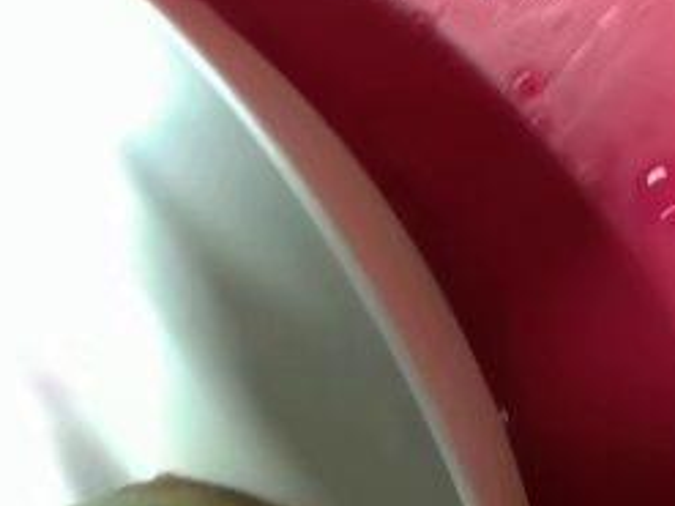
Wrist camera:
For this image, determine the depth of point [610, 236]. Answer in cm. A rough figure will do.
9 cm.
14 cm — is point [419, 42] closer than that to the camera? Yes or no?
Yes.
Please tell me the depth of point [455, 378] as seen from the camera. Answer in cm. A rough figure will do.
10 cm.
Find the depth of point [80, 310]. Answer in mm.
145 mm.
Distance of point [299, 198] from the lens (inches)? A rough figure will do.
4 in.
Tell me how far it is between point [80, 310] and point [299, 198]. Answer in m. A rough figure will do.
0.06 m.
